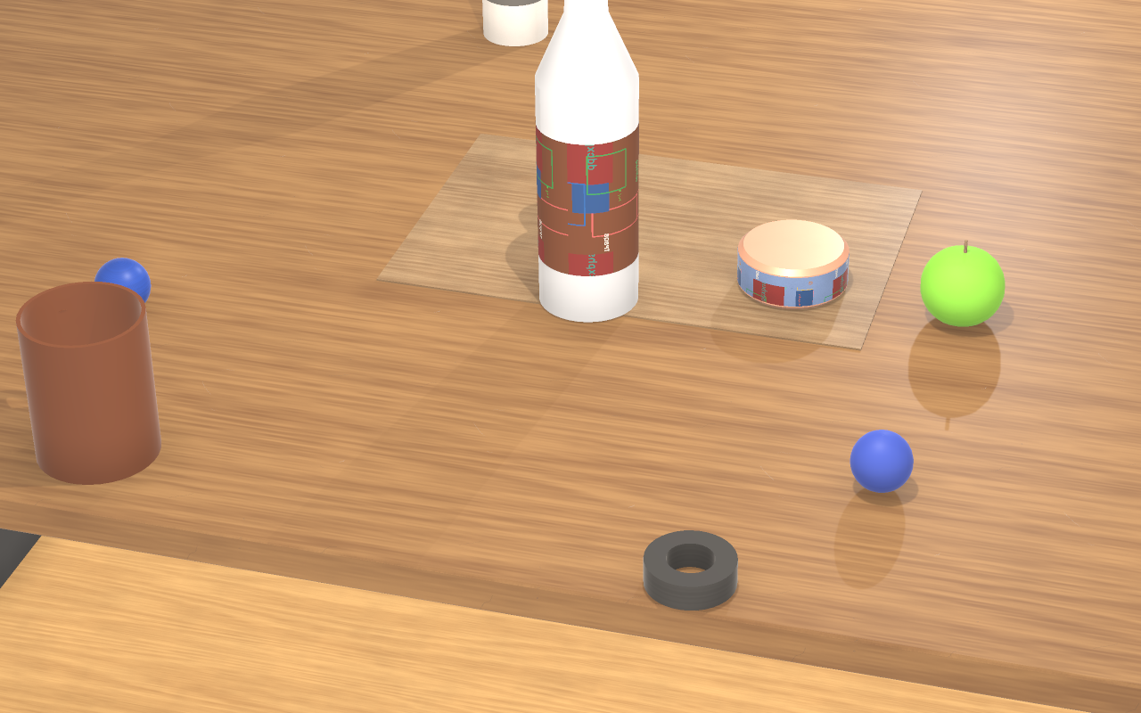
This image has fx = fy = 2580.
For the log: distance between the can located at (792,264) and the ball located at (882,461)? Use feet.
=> Around 0.9 feet.
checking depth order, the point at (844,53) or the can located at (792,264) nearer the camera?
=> The can located at (792,264) sits closer.
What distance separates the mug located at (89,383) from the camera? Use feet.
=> 5.7 feet.
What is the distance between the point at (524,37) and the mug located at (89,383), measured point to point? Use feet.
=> It's about 2.5 feet.
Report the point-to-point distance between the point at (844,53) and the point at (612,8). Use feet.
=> About 0.8 feet.
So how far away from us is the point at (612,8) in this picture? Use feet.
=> The point at (612,8) sits about 8.0 feet away.
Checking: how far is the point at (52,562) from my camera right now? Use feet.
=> Estimated at 9.9 feet.
